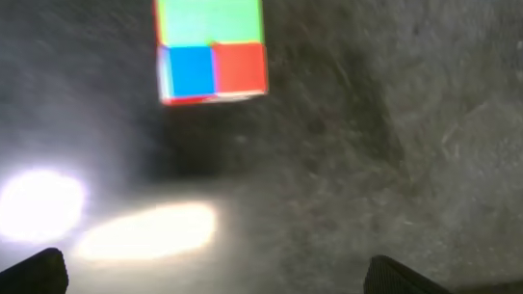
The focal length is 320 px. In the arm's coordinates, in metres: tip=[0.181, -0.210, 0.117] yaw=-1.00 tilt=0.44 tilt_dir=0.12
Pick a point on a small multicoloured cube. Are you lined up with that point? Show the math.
Small multicoloured cube: pixel (212, 65)
Going straight down, the gripper lands at: (183, 190)
Offset right in the picture ~ 0.008 m
Offset up in the picture ~ 0.072 m
Picture right, in the arm's axes = (cos(yaw), sin(yaw)) = (cos(-1.00), sin(-1.00)) = (0.540, -0.841)
Picture up, in the arm's axes = (-sin(yaw), cos(yaw)) = (0.841, 0.540)
Move = offset right * picture right + offset up * picture up = 0.008 * (0.540, -0.841) + 0.072 * (0.841, 0.540) = (0.065, 0.032) m
Goal = tip + move = (0.181, -0.210) + (0.065, 0.032) = (0.246, -0.178) m
Distance to move = sqrt(0.065**2 + 0.032**2) = 0.072 m
Lined up (within 0.02 m)? 0.072 >= 0.02, so no
